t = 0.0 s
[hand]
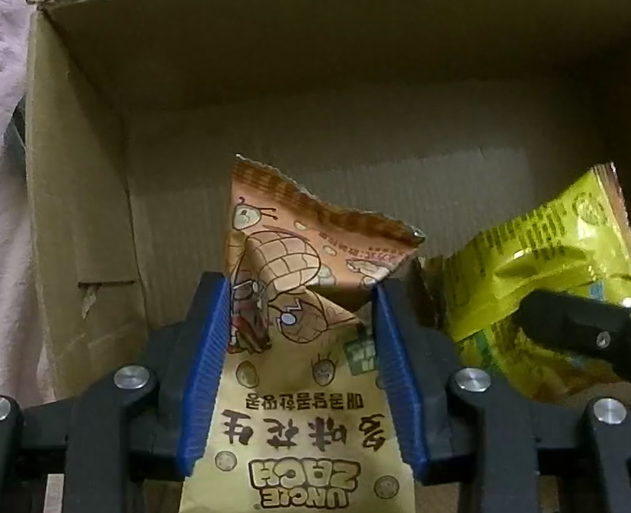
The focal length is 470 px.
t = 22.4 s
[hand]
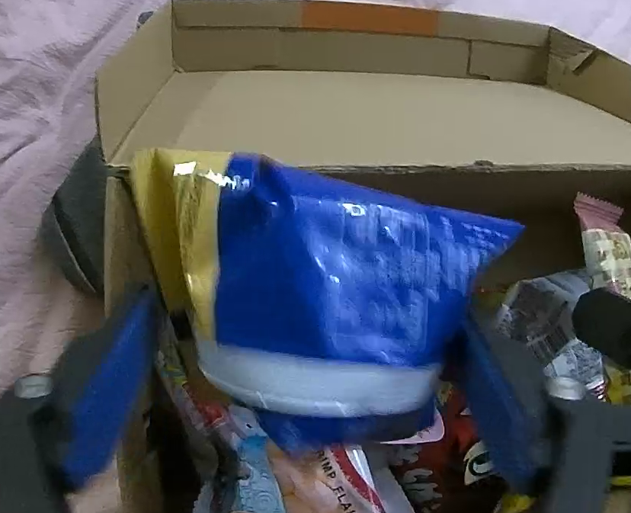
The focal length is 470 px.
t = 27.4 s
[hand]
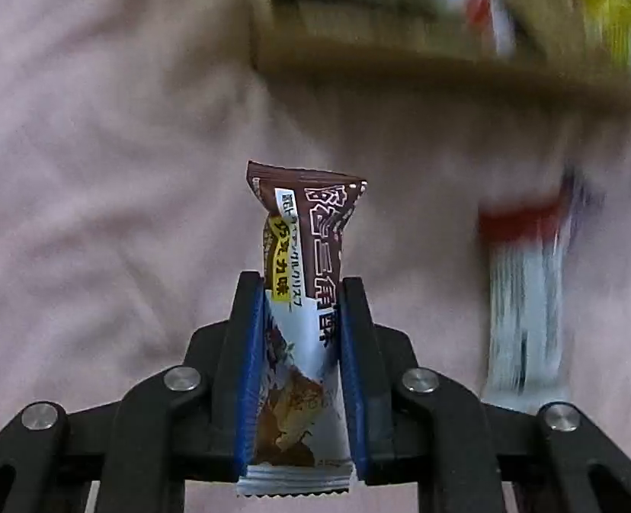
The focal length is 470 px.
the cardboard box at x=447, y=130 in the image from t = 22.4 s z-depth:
18.5 cm
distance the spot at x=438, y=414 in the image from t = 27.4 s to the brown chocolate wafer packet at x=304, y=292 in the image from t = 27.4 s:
4.2 cm
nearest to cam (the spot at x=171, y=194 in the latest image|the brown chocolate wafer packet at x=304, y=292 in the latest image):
The brown chocolate wafer packet at x=304, y=292 in the latest image
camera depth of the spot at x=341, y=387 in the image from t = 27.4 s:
10.2 cm
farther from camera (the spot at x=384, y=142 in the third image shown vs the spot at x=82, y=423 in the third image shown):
The spot at x=384, y=142 in the third image shown
